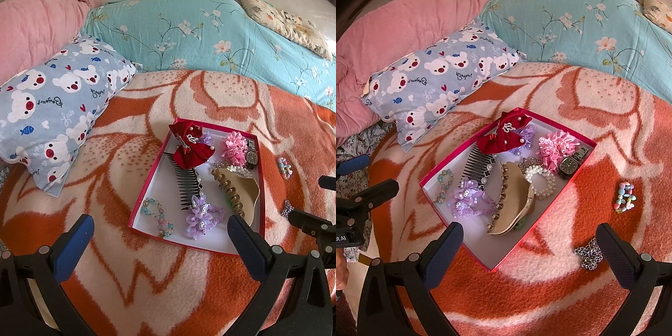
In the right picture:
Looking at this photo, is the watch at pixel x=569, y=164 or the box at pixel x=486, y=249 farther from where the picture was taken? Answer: the watch
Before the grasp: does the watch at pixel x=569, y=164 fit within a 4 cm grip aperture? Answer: yes
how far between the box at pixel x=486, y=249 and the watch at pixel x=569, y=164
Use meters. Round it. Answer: approximately 0.19 m
